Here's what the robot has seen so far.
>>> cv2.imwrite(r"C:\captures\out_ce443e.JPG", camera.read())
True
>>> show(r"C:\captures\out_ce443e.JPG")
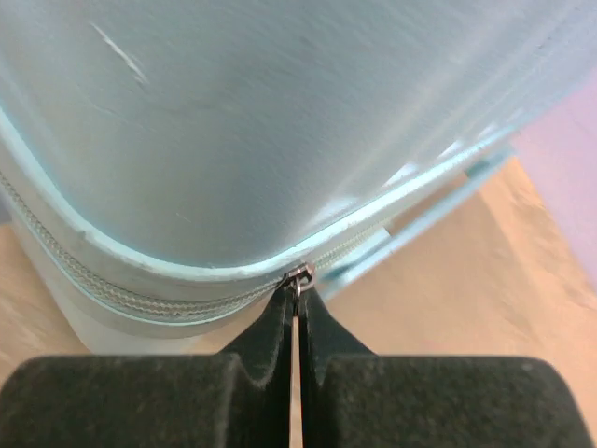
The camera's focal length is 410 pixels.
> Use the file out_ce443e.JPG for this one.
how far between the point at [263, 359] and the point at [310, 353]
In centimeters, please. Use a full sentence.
Taking depth into account, the point at [263, 359] and the point at [310, 353] are 1.0 centimeters apart.
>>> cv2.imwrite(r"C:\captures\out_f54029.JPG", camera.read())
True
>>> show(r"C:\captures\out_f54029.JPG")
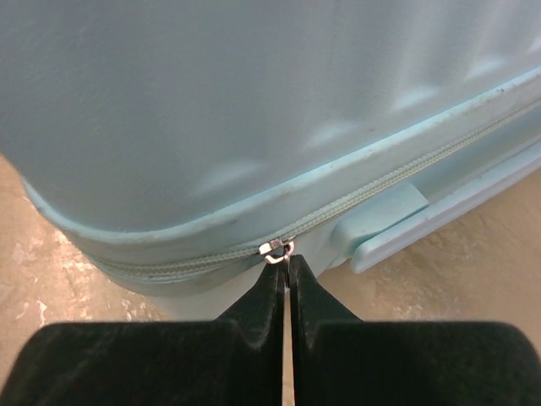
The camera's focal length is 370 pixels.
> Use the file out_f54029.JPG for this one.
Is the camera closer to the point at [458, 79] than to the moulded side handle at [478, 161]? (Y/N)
Y
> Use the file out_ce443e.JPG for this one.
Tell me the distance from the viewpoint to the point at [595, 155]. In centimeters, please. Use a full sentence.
The distance from the camera to the point at [595, 155] is 45.9 centimeters.
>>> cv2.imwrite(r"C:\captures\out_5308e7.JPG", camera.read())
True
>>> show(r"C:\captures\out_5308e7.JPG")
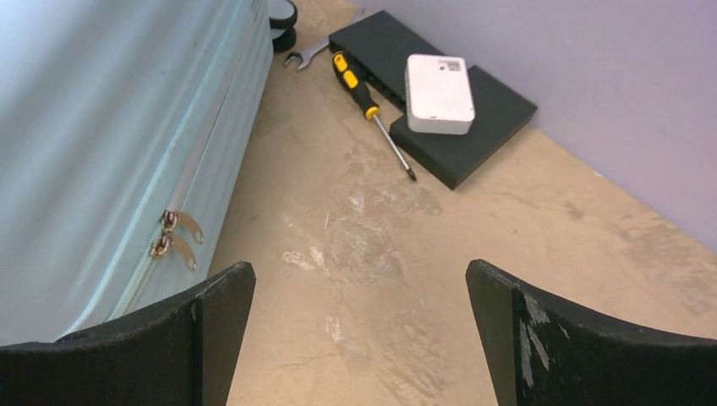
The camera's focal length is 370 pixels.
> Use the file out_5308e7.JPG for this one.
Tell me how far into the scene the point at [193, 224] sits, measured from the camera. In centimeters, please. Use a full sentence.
The camera is separated from the point at [193, 224] by 26.2 centimeters.
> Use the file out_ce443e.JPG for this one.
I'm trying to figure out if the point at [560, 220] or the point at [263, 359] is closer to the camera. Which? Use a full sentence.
Between the point at [263, 359] and the point at [560, 220], the nearer to the camera turns out to be the point at [263, 359].
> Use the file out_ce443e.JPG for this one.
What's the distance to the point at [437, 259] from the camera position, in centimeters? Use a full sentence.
The distance between the lens and the point at [437, 259] is 34.7 centimeters.
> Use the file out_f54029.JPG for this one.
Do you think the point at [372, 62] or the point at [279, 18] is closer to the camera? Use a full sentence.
Between the point at [372, 62] and the point at [279, 18], the one closer to the camera is the point at [279, 18].
